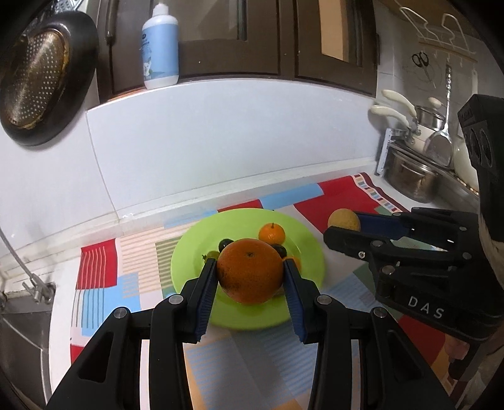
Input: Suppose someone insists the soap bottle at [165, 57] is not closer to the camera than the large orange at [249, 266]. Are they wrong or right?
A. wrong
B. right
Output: B.
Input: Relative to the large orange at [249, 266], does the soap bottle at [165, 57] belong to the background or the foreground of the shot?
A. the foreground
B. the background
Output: B.
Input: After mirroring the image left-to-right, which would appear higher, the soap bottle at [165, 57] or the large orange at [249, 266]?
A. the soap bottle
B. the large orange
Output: A.
